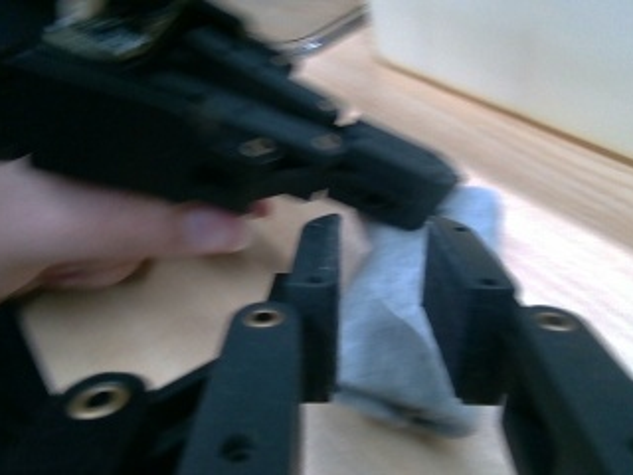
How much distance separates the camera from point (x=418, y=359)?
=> I'd estimate 99 mm.
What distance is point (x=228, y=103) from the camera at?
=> It's about 114 mm away.
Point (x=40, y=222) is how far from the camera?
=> About 118 mm.
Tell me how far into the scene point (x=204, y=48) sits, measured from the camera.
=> Somewhere near 124 mm.
